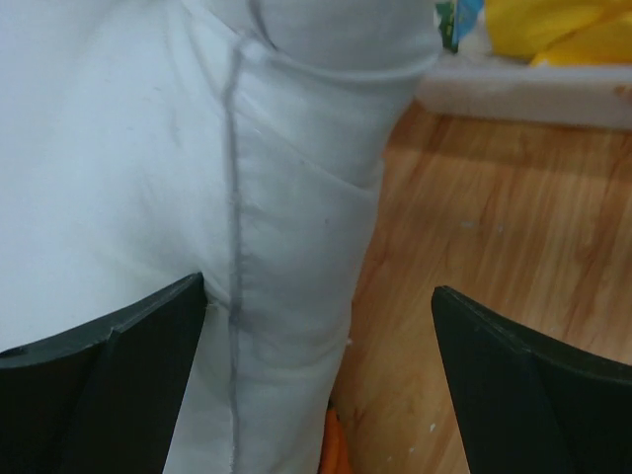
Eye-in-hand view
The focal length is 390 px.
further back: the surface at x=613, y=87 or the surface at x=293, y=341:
surface at x=613, y=87
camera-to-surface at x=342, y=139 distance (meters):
0.13
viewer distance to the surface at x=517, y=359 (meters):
0.08
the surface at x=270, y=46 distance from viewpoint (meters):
0.12
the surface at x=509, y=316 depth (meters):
0.33
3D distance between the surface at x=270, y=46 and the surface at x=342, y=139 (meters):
0.04
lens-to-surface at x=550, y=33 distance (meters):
0.30
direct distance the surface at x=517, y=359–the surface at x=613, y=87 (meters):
0.28
